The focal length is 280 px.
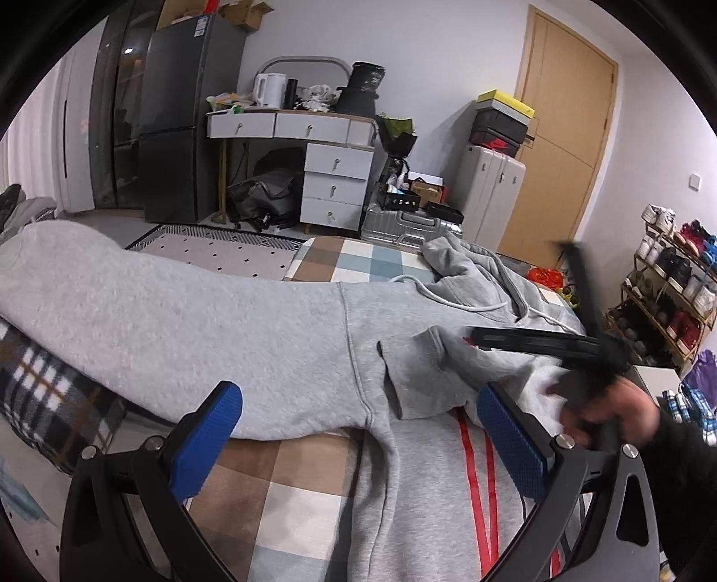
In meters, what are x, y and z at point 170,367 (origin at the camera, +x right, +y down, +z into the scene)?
(-0.136, 0.046, 0.163)

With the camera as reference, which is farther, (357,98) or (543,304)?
(357,98)

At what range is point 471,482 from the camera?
20.0cm

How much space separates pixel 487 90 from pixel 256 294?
1.81 metres

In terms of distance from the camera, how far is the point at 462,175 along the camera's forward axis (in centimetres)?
133.5

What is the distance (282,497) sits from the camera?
0.568ft

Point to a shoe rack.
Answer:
[672,287]

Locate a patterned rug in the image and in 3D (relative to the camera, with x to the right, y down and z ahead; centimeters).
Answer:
(215,251), at (-69.4, -25.9, 120.3)

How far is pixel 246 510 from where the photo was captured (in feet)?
0.51

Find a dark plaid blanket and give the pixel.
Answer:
[40, 385]

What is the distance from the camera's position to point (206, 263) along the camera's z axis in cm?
110.6

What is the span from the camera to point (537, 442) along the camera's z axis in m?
0.06

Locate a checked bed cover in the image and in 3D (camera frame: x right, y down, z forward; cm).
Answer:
[287,488], at (-5.7, 14.8, 18.0)

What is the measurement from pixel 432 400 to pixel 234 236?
1397 mm

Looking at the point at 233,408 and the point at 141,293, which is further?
the point at 141,293

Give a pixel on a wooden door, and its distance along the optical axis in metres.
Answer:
(565,134), 1.192 metres

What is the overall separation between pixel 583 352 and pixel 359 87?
1353mm

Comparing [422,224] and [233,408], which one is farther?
[422,224]

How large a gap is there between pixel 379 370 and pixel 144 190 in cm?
186.1

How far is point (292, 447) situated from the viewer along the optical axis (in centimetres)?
21.1

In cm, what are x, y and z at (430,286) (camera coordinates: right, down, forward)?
(11.9, -2.9, 43.6)

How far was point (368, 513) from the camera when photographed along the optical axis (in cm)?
16.8

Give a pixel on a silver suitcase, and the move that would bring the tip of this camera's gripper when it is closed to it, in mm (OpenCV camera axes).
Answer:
(493, 193), offset (670, -584, 1030)
